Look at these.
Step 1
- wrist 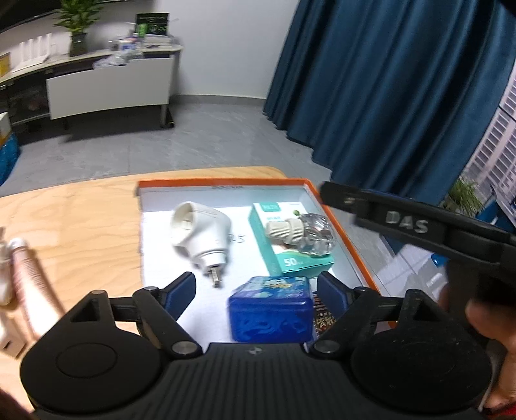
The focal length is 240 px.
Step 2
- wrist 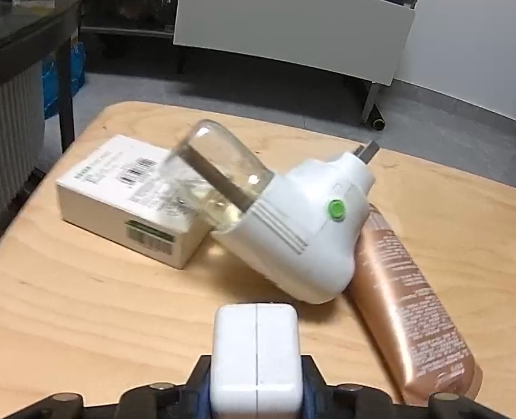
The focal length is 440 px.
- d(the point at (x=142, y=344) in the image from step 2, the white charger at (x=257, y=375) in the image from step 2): 73 millimetres.
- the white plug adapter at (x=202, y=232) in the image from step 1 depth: 220 millimetres.
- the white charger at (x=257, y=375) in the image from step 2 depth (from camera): 118 millimetres.
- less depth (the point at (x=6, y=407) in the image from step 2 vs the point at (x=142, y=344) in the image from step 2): The point at (x=6, y=407) in the image from step 2.
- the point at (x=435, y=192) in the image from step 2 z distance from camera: 322 millimetres.
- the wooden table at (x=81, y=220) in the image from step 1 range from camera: 241 millimetres.
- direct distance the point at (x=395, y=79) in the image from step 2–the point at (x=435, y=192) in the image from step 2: 1455 millimetres.
